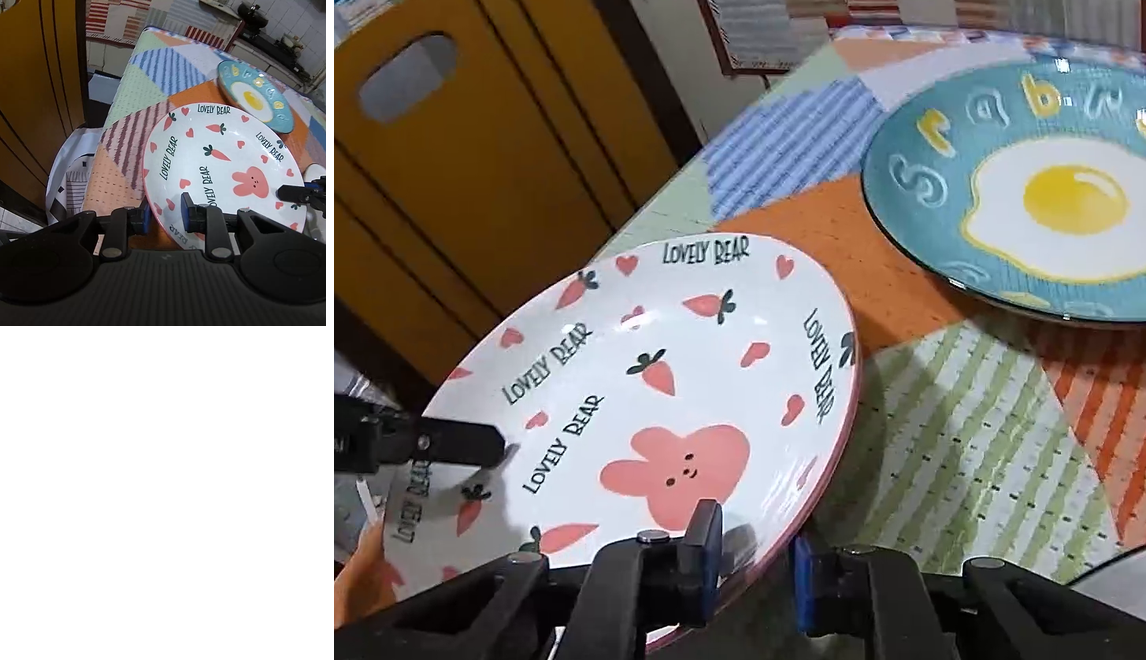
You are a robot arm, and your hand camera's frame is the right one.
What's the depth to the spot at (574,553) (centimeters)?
~17.3 centimeters

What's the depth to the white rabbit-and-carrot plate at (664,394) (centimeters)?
~21.3 centimeters

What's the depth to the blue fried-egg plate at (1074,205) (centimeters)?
~23.7 centimeters

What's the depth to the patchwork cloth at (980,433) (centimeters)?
~19.2 centimeters

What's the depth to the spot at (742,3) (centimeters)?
~133.2 centimeters

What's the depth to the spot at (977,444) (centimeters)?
~18.9 centimeters

